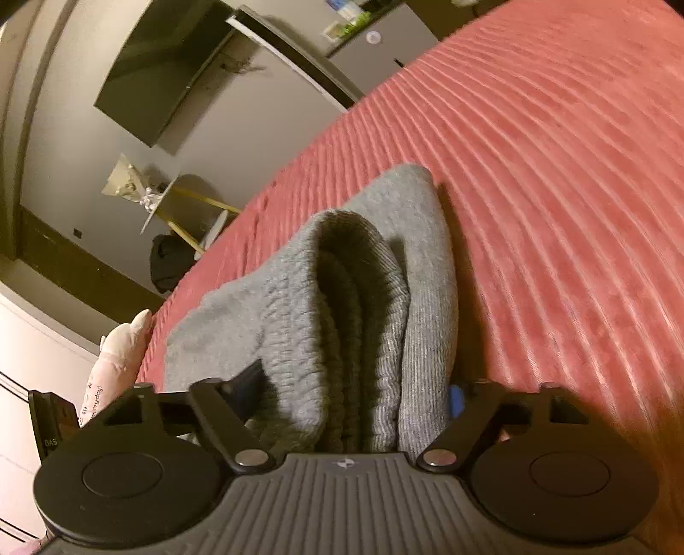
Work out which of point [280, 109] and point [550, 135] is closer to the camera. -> point [550, 135]
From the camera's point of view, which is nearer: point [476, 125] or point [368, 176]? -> point [476, 125]
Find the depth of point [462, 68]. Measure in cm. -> 27.2
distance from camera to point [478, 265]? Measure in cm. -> 16.2
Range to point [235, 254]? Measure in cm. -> 47.7
